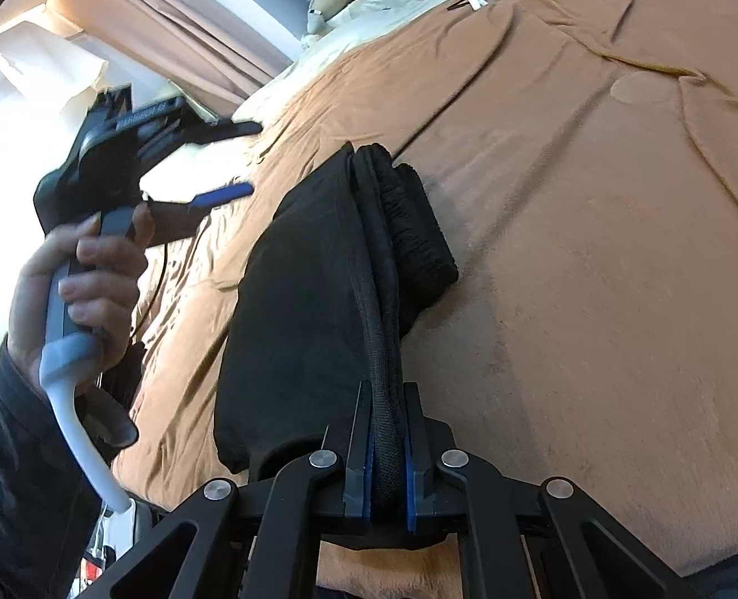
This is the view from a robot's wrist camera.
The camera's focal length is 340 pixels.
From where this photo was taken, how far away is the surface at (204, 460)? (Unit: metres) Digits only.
0.27
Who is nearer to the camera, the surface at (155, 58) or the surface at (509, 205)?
surface at (509, 205)
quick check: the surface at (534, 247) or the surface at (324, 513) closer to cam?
surface at (324, 513)
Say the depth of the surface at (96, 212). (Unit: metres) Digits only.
0.17
